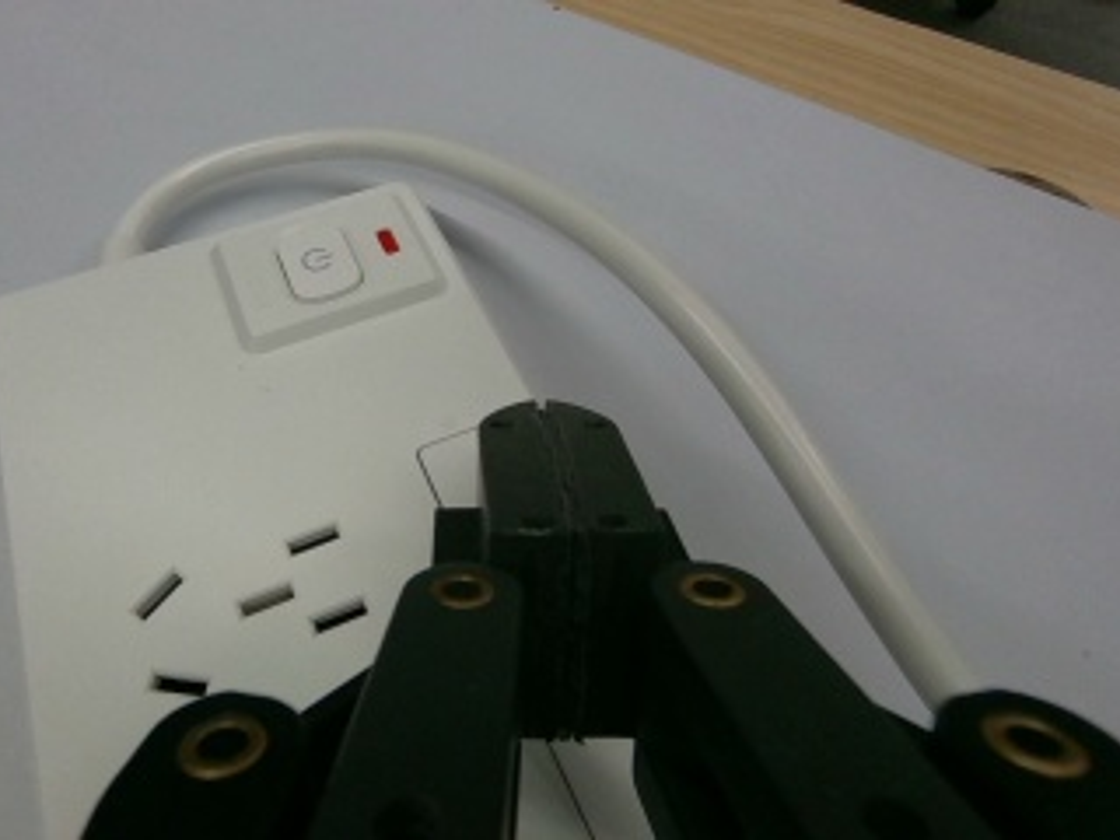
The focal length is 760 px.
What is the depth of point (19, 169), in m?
0.194
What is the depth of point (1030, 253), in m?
0.181
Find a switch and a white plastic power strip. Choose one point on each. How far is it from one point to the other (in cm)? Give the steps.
Switch: pixel (323, 274), depth ≈ 13.8 cm
White plastic power strip: pixel (250, 379), depth ≈ 12.9 cm
Offset in the image plane ≈ 2.2 cm
Depth offset = 13.8 − 12.9 = 0.9 cm
Straight-line distance = √(offset in the image plane² + depth offset²) = √(2.2² + 0.9²) = 2.4 cm
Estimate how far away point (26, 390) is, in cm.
12.8
